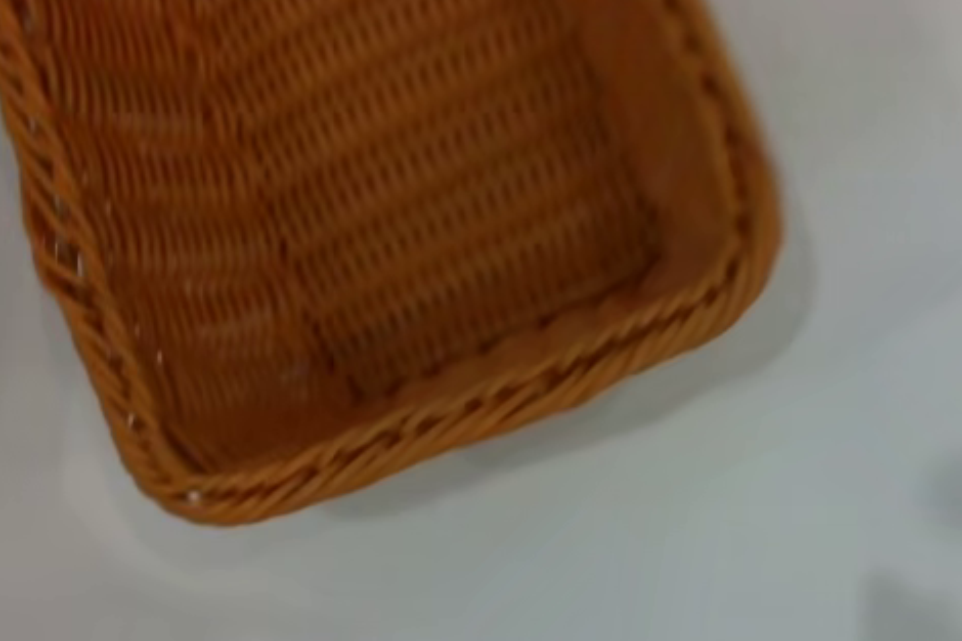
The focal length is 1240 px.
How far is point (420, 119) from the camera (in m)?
0.42
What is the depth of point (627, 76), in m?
0.38
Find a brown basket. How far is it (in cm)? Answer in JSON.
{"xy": [357, 228], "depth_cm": 42.6}
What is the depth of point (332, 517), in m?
0.43
